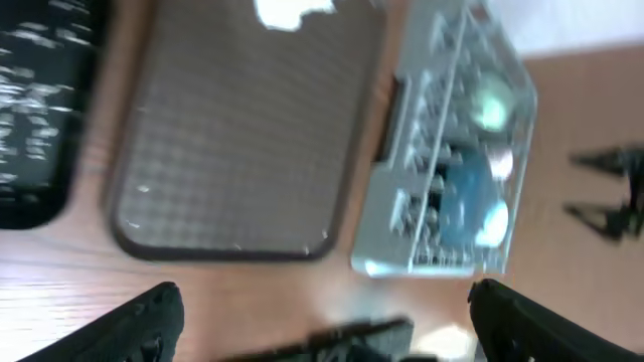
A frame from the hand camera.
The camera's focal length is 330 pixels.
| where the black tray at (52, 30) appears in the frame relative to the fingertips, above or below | above |
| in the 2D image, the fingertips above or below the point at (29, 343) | above |
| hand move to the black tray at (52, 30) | 7.8 inches left; 2.7 inches up; 7.4 inches forward |
